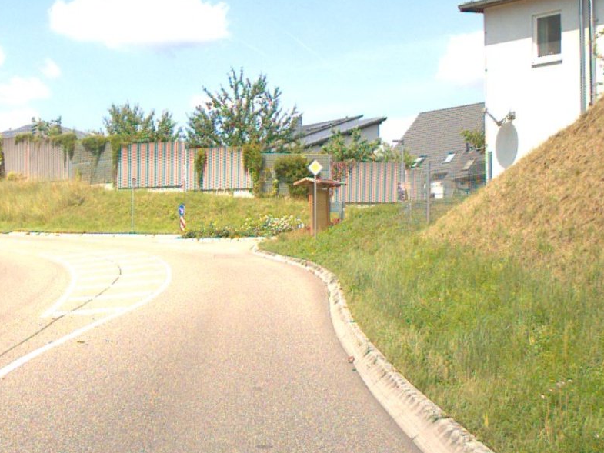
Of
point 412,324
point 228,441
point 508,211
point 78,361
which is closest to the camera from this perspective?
point 228,441

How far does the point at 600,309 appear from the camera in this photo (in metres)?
11.1

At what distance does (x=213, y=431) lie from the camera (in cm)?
905

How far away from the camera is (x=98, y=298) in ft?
78.2

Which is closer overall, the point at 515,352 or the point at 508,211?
the point at 515,352

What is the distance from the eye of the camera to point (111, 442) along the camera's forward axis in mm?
8467

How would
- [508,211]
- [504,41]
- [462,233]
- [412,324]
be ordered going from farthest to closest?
1. [504,41]
2. [462,233]
3. [508,211]
4. [412,324]

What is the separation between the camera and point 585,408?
310 inches

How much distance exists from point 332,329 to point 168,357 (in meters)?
4.57

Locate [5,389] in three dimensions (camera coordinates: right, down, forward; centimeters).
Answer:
(-266, 140, 1097)

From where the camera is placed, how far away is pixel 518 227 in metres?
18.3

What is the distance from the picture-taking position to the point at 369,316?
56.5 feet

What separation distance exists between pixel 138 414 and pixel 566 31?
81.5 ft

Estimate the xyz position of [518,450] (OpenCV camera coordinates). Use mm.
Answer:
(1283, 1275, 7602)

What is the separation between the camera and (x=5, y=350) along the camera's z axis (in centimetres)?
1410

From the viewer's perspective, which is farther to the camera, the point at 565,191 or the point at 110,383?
the point at 565,191

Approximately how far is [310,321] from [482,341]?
868cm

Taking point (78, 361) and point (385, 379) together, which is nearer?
point (385, 379)

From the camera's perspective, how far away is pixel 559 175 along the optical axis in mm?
19178

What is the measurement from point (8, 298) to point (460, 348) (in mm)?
14046

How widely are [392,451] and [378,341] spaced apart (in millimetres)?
6308

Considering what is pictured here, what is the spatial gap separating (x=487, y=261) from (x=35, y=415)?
918 centimetres

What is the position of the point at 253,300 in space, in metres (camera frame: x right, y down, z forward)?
(-0.94, 1.36, 24.00)
